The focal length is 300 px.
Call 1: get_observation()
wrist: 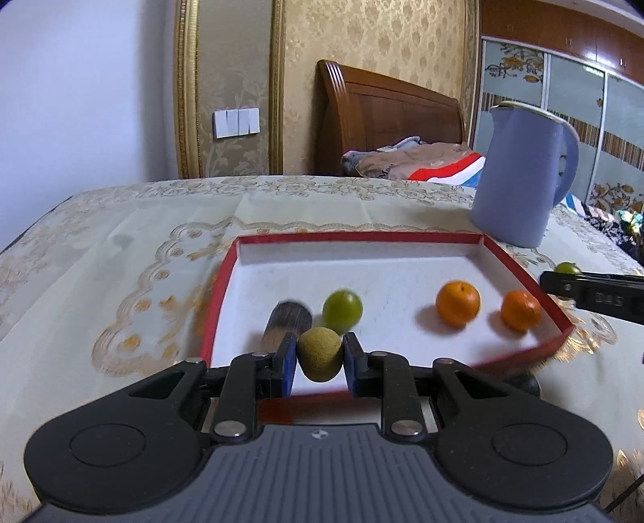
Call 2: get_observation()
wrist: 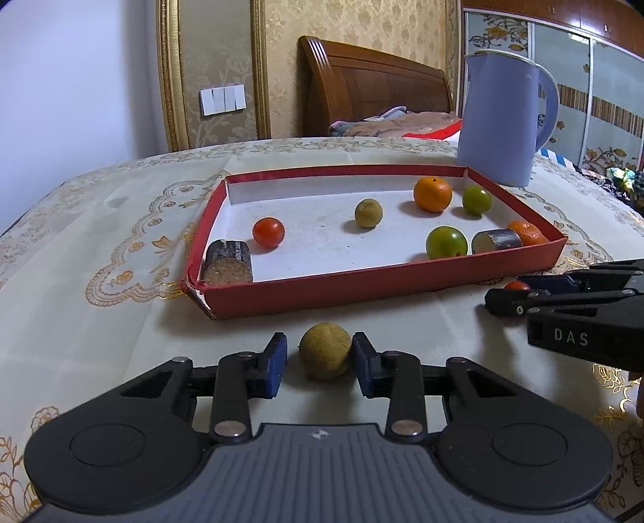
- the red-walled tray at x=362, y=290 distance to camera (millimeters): 190
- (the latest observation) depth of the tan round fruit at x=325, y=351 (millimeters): 138
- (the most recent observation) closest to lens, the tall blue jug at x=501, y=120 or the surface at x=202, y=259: surface at x=202, y=259
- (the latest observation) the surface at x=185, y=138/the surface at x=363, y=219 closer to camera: surface at x=363, y=219
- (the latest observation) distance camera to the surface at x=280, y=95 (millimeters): 1068
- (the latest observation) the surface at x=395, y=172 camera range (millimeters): 348
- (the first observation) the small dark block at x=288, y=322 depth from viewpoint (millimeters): 211
